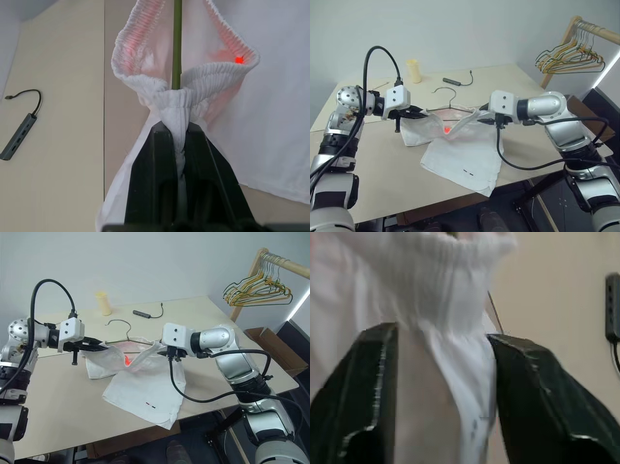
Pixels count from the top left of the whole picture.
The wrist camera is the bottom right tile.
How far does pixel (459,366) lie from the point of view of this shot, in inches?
The camera is 3.4 in from pixel (459,366).

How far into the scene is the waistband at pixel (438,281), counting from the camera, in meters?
Maybe 0.086 m.

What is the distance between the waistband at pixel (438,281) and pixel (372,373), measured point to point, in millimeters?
roughly 30 mm

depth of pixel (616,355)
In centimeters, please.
Somewhere near 50.7 cm.

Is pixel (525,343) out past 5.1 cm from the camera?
yep

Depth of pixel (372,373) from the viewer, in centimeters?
Maybe 6.9 cm.

